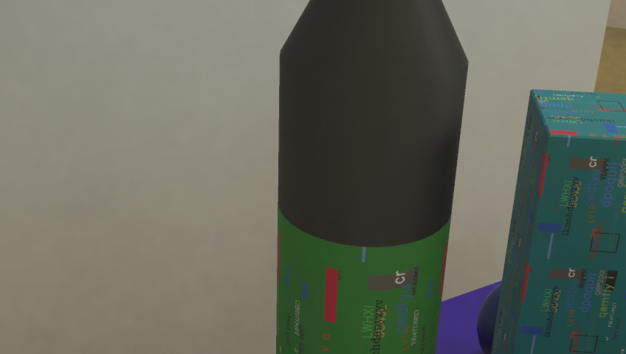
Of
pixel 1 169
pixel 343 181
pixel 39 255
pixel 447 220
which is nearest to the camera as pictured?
pixel 343 181

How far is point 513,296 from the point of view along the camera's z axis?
44.8cm

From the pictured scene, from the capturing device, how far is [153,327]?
0.826m

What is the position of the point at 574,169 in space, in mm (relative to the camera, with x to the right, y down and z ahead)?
(115, -3, 392)

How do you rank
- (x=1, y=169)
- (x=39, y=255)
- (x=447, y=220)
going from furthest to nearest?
(x=39, y=255) → (x=1, y=169) → (x=447, y=220)

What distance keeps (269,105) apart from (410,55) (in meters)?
0.419

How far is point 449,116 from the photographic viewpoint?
0.399 meters

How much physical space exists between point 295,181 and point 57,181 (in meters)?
0.357

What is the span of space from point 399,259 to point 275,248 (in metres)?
0.453

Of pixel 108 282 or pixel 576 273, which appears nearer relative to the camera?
pixel 576 273

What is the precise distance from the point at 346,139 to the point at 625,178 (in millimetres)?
124

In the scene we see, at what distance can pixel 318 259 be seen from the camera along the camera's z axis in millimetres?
423

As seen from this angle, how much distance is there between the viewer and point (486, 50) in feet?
2.952

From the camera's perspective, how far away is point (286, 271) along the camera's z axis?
0.445 meters

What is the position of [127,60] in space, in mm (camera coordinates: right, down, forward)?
(-147, -92, 702)

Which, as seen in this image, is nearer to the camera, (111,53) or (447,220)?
(447,220)

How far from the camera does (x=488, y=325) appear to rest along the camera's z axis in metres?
0.545

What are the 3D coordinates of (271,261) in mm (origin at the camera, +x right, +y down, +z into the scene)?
(-41, 82, 867)

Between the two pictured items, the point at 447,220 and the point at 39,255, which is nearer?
the point at 447,220

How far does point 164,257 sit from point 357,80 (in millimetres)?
463

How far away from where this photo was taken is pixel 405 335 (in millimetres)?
443

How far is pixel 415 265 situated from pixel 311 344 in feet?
0.229

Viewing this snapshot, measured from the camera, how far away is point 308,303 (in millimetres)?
438
